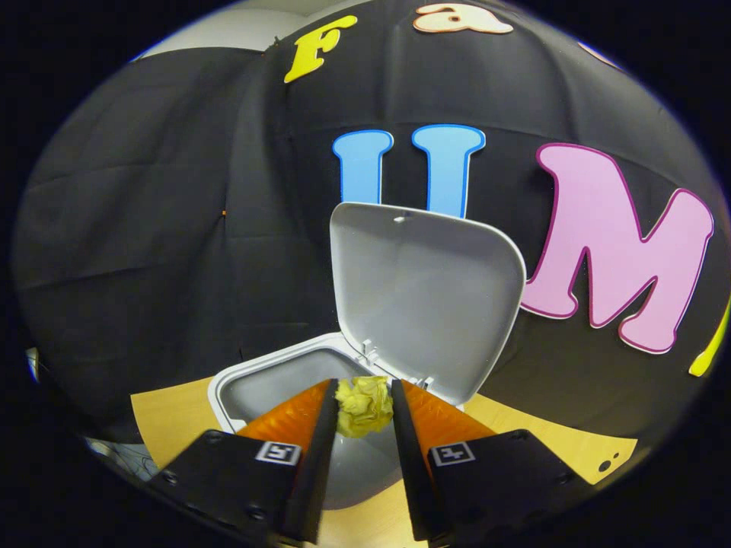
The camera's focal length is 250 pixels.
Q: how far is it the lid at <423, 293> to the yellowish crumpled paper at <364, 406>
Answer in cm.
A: 12.7 cm
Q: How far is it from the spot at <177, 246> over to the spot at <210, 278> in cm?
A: 17.9 cm
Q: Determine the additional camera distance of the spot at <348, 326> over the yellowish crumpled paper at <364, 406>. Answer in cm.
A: 21.4 cm
